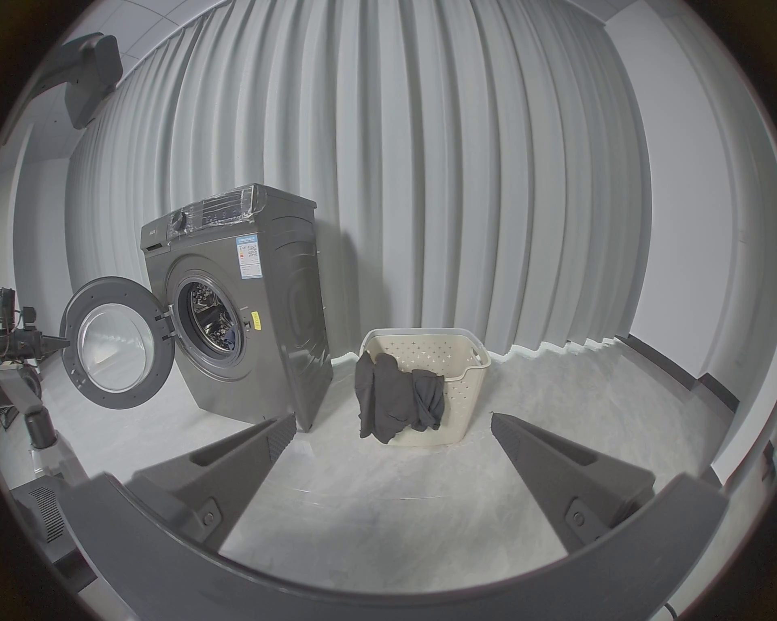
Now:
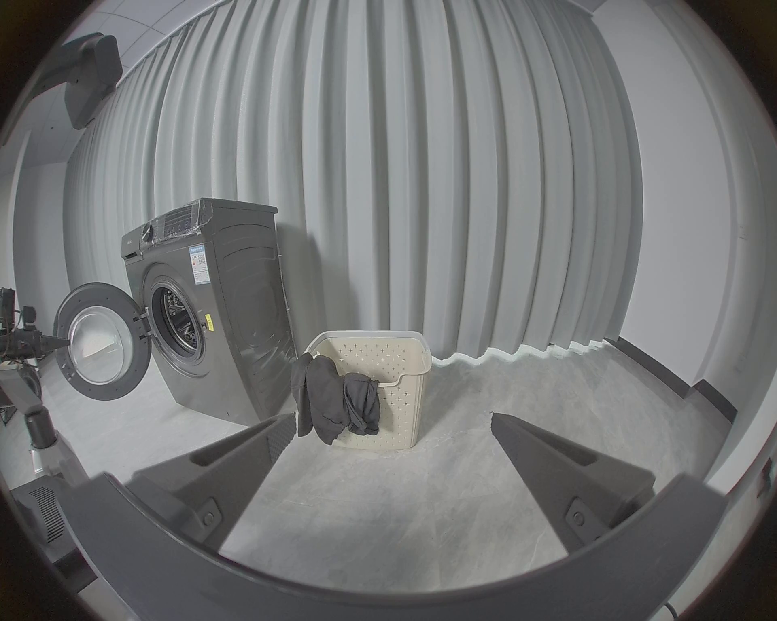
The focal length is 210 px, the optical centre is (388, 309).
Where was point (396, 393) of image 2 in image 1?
[458, 388]
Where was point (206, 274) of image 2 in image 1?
[257, 267]
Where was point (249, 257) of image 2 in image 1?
[294, 252]
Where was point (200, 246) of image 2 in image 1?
[252, 236]
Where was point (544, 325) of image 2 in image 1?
[563, 323]
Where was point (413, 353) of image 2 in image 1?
[460, 350]
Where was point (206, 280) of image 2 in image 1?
[257, 274]
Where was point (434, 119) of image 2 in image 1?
[469, 124]
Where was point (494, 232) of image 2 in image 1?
[523, 234]
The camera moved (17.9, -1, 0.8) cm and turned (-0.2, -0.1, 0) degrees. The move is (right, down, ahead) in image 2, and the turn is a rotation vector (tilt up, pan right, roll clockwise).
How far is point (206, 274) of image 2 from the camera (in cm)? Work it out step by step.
Same point in image 1: (257, 267)
Lens distortion: too large to triangulate
Depth by eye ≈ 47.4 cm
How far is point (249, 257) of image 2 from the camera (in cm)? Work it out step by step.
Same point in image 1: (294, 252)
Lens distortion: too large to triangulate
Depth by eye ≈ 64.4 cm
